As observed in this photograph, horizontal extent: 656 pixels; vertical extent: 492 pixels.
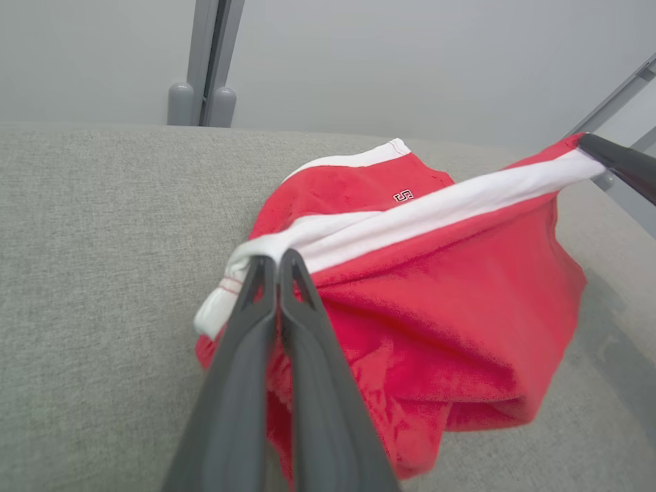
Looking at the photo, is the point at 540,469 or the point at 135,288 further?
the point at 540,469

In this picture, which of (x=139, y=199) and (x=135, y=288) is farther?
(x=139, y=199)

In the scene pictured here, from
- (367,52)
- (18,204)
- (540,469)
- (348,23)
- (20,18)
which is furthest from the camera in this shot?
(367,52)

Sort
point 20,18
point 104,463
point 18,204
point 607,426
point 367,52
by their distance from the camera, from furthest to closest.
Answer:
point 367,52
point 20,18
point 607,426
point 18,204
point 104,463

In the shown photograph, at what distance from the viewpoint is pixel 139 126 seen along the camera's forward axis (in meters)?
0.24

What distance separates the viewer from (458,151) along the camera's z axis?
414 millimetres

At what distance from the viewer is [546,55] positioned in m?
0.72

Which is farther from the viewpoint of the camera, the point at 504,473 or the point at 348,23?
the point at 348,23

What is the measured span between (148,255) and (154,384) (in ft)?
0.22

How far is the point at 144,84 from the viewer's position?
46.1cm

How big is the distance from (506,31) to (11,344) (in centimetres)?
82.7

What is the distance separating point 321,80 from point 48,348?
1.892ft

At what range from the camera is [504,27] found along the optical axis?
62.7cm

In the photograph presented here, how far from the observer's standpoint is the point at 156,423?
0.410 feet

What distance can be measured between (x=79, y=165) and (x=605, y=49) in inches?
41.07

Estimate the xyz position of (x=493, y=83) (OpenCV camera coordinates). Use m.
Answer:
(0.353, -0.348, 0.737)

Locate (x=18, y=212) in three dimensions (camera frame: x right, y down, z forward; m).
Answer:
(-0.165, -0.018, 0.154)

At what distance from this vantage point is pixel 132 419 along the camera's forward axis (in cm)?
12.3

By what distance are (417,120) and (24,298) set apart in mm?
770

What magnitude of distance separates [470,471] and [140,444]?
0.15 m

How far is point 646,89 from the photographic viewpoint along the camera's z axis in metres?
0.85

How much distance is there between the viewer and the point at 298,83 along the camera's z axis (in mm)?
570

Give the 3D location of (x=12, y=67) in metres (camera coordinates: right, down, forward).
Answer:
(-0.414, -0.237, 0.366)
